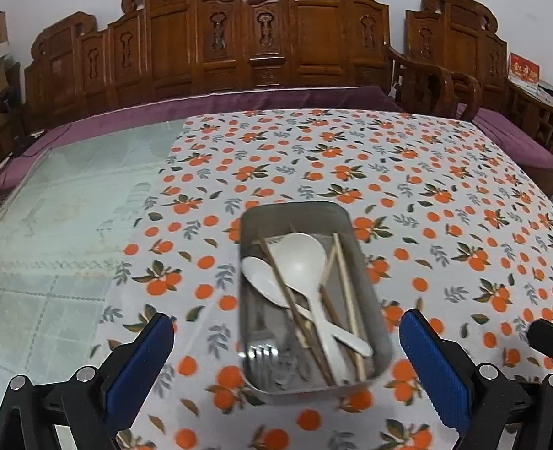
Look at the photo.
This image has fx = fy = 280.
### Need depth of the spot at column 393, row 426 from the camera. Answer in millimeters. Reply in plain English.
The picture puts the spot at column 393, row 426 at a depth of 187 mm.

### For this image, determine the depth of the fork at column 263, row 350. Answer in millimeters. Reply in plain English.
In camera coordinates, the fork at column 263, row 350 has a depth of 239 mm.

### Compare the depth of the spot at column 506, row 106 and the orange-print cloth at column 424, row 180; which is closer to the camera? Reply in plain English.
For the spot at column 506, row 106 versus the orange-print cloth at column 424, row 180, closer to the camera is the orange-print cloth at column 424, row 180.

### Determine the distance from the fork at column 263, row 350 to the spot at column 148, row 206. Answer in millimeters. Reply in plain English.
Taking depth into account, the fork at column 263, row 350 and the spot at column 148, row 206 are 301 mm apart.

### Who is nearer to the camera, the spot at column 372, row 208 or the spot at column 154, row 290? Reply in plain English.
The nearer to the camera, of the spot at column 372, row 208 and the spot at column 154, row 290, is the spot at column 154, row 290.

